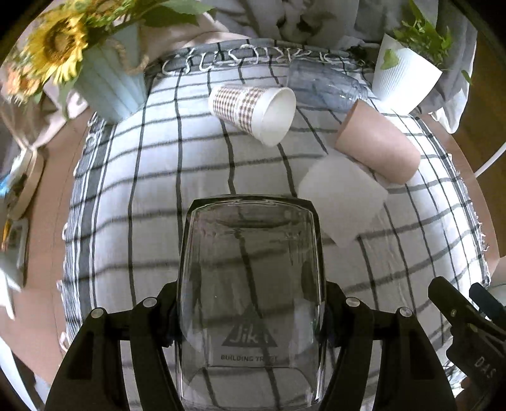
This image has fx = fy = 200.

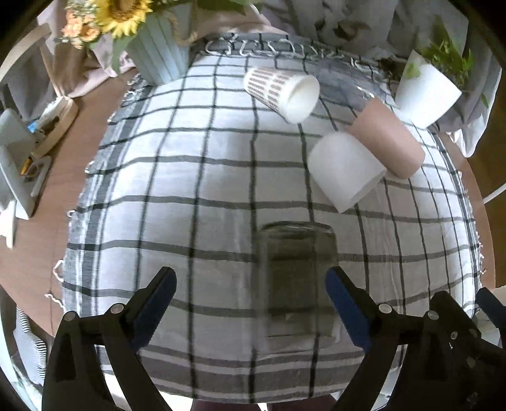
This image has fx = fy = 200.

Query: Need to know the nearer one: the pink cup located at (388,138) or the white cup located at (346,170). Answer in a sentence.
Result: The white cup is closer.
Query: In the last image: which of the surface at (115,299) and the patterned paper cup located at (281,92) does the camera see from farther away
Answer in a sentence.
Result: The patterned paper cup located at (281,92) is further away.
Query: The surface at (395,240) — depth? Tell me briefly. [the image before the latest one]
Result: Depth: 0.180 m.
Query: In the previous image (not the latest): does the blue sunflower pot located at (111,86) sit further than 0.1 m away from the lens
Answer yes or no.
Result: Yes
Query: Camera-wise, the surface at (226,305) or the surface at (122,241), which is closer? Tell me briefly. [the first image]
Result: The surface at (226,305), by the look of it.
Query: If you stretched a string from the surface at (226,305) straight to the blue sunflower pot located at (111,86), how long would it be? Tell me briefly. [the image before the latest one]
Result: 0.321 m
